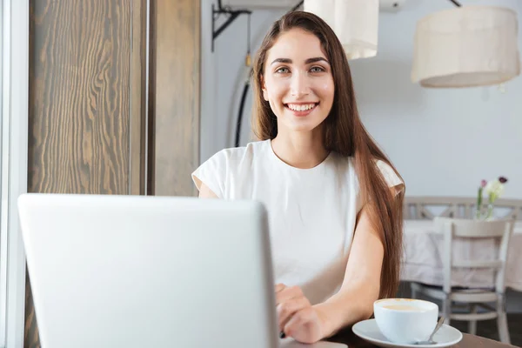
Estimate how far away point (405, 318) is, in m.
0.67
